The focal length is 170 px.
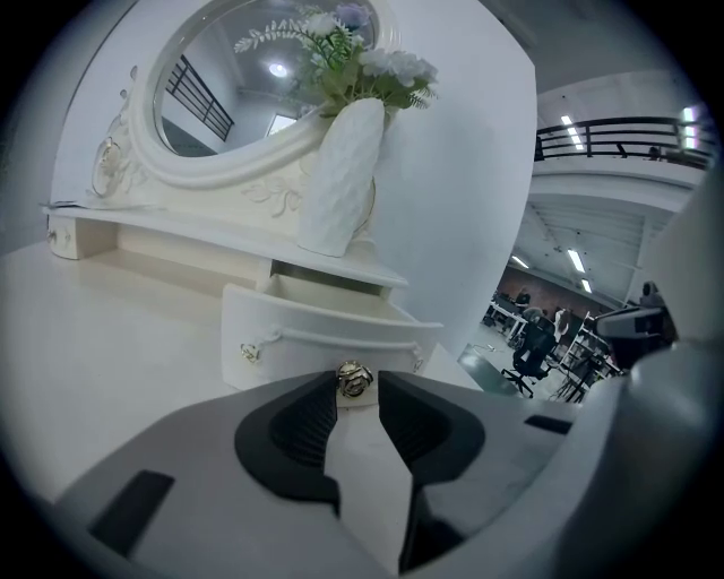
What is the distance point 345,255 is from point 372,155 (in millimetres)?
129

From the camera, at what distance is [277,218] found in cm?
25.2

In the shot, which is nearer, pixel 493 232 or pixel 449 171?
pixel 449 171

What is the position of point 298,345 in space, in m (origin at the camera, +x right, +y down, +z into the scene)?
(-0.039, 0.036, 0.102)

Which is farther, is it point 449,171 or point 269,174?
point 449,171

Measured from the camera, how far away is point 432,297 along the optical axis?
1.437ft

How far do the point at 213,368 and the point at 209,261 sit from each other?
22.2cm

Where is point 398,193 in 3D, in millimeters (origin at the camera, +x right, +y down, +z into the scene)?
(83, -199, 325)

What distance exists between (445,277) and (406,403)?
1.370 ft

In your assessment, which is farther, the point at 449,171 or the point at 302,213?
the point at 449,171

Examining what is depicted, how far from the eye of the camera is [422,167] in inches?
12.40

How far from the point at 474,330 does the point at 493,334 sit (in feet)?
13.243

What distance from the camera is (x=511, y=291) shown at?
3.436 meters

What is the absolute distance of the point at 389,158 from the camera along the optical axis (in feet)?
0.966

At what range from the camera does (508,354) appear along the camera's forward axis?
2.710 metres

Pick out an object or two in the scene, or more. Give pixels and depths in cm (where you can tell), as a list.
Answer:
- oval mirror [250,80]
- white vase [341,182]: 15.8 cm

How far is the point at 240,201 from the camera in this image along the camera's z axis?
0.227 m

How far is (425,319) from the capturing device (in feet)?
1.505
